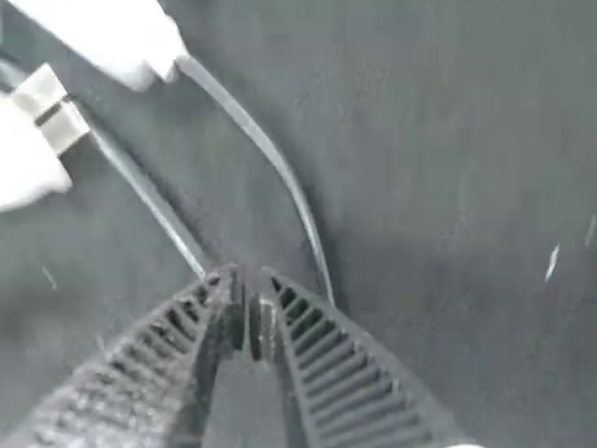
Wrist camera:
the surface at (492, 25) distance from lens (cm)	15.1
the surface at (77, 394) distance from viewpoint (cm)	9.1
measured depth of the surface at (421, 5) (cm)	15.3
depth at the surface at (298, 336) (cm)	11.1
